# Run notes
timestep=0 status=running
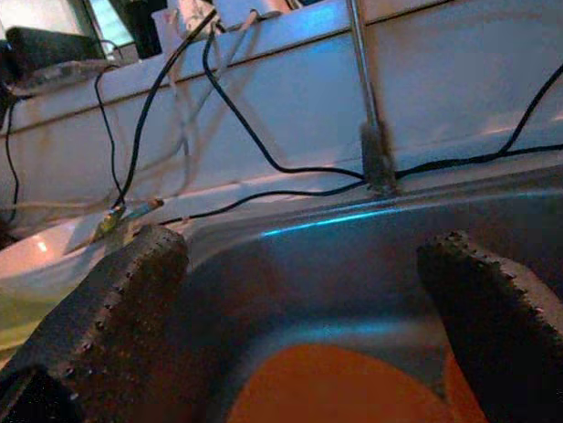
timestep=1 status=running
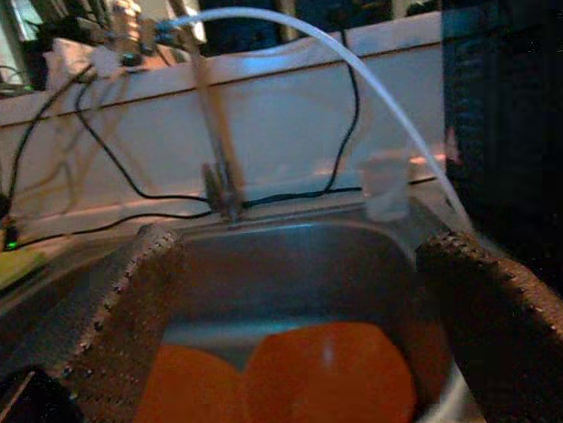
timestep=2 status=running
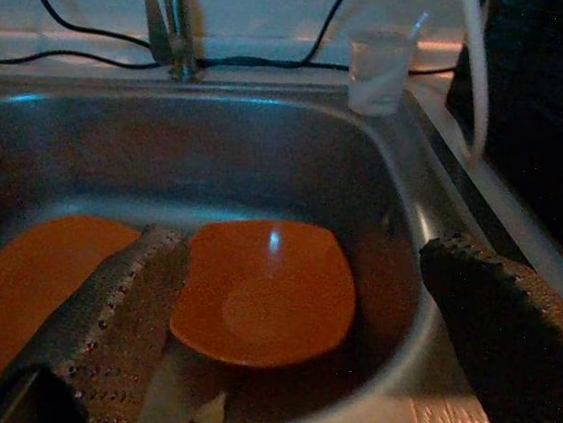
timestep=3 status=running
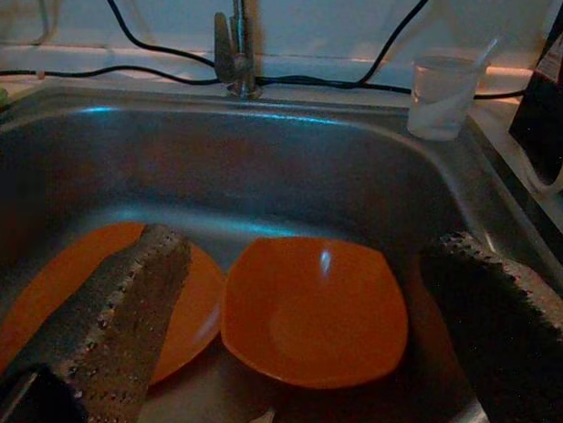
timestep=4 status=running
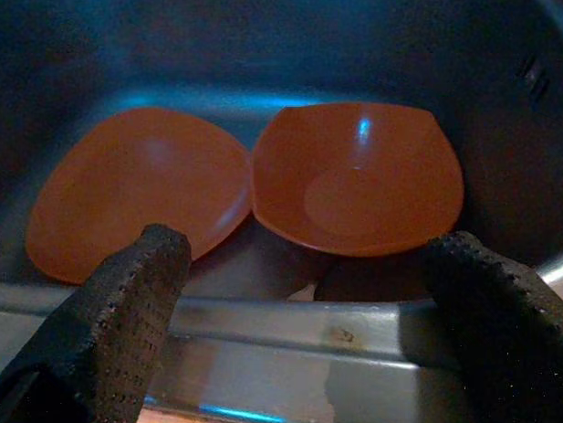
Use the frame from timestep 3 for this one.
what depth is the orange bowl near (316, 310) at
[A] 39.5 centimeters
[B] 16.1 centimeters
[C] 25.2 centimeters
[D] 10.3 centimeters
A
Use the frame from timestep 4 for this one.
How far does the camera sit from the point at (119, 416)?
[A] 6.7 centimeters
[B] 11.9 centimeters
A
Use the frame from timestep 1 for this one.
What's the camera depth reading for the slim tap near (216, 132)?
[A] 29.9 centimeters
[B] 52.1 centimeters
B
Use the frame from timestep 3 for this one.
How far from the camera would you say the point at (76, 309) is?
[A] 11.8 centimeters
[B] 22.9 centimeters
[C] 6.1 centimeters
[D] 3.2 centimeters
C
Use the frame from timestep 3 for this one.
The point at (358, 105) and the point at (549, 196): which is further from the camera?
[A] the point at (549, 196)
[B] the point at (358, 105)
B
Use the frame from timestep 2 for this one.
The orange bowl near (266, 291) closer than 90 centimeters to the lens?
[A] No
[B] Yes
B
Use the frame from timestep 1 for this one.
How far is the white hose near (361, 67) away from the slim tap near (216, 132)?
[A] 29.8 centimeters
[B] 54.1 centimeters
A
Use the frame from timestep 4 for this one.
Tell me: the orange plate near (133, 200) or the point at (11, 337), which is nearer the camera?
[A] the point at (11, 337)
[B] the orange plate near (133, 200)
A
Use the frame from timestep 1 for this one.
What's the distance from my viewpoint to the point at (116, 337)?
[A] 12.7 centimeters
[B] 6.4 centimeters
B
